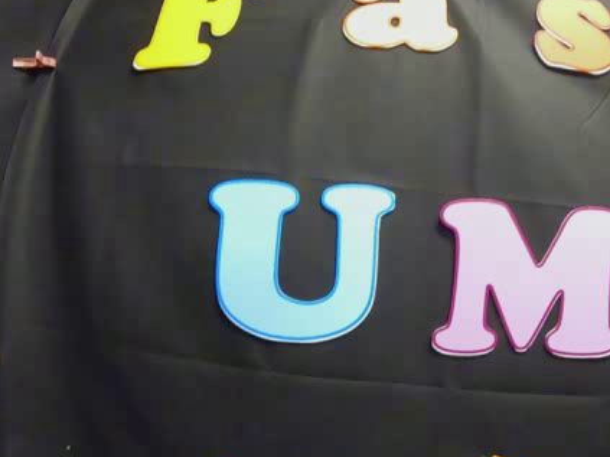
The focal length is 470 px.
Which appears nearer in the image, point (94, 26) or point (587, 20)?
point (587, 20)

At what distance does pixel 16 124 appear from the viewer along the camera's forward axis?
2.945 feet

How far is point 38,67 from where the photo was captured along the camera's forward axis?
0.919 meters

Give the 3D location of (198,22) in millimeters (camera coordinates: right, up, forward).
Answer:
(-247, 521, 935)

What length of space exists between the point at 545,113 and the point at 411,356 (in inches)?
23.12

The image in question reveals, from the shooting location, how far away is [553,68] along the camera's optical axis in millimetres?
821

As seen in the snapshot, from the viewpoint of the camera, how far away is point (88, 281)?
86.3 centimetres

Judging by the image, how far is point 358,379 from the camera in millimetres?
760

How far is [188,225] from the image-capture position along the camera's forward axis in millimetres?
853

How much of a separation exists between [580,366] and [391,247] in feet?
1.400

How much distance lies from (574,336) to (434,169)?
42.9 centimetres

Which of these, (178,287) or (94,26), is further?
(94,26)

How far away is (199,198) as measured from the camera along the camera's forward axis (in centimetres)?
86.0

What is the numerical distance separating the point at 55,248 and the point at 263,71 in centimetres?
58.4

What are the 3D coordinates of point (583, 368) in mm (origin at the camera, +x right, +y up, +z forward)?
(492, -281, 702)

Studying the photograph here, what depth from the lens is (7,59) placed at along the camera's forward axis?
835 mm

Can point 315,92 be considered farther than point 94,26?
No

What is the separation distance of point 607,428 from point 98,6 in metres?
1.571

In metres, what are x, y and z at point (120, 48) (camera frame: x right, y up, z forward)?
(-0.433, 0.478, 0.958)

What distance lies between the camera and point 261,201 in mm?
842

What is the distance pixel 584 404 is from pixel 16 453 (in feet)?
3.741
